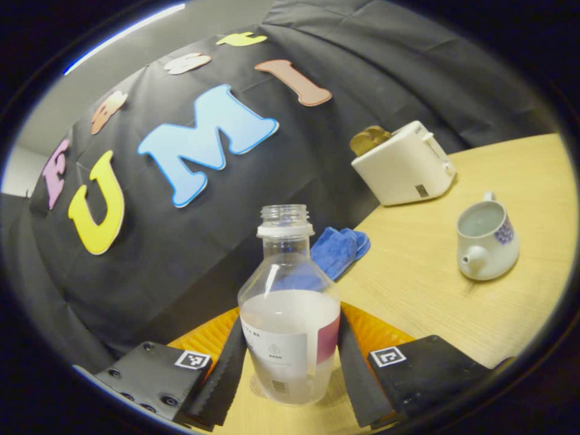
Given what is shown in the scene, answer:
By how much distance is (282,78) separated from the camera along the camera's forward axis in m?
0.513

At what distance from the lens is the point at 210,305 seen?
50.0 cm

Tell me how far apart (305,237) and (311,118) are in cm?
55.0

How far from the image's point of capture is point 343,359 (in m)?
0.084

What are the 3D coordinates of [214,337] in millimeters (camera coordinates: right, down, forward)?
(-43, 79, 86)

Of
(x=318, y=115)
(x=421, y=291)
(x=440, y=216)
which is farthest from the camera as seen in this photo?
(x=318, y=115)

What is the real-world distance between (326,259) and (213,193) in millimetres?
348

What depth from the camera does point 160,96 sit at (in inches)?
17.99

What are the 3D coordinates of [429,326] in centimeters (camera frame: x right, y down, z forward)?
(15.2, 13.2, 13.7)

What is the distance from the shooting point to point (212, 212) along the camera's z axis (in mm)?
488

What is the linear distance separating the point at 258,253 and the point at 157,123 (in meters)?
0.583

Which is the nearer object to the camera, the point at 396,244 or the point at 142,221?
the point at 396,244

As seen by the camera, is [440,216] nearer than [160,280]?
Yes

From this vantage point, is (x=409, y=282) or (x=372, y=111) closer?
(x=409, y=282)

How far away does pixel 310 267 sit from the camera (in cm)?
11.0

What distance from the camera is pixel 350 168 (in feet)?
1.785

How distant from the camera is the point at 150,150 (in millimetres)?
453

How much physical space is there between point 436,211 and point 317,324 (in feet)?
1.184

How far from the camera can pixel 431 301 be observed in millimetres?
166

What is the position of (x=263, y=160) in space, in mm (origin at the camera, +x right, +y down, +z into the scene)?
(-72, -177, 504)

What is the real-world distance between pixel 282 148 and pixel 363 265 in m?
0.398

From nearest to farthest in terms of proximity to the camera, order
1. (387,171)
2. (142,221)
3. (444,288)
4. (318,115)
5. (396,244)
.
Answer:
(444,288), (396,244), (387,171), (142,221), (318,115)

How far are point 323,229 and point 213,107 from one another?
541 millimetres
